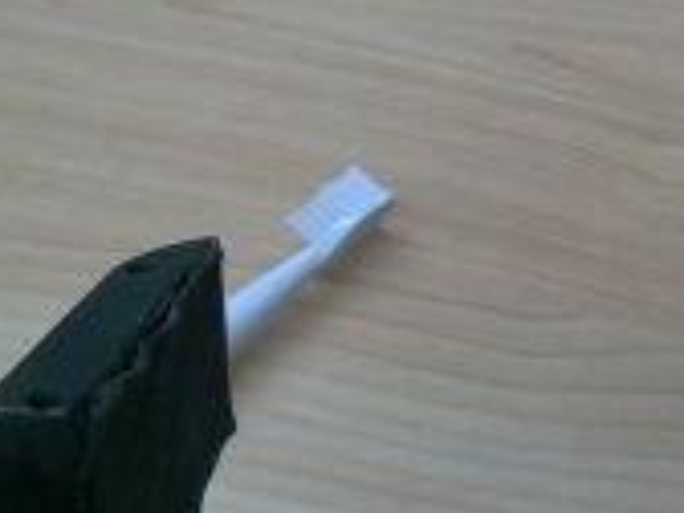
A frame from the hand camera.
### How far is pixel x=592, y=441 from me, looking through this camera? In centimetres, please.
About 17.9 cm

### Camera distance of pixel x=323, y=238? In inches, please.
About 8.4 in

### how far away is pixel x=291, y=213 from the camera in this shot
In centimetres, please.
About 22.4 cm

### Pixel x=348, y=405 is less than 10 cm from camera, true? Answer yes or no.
No

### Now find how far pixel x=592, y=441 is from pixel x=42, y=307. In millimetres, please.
About 131 mm

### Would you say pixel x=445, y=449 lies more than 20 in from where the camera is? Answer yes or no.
No

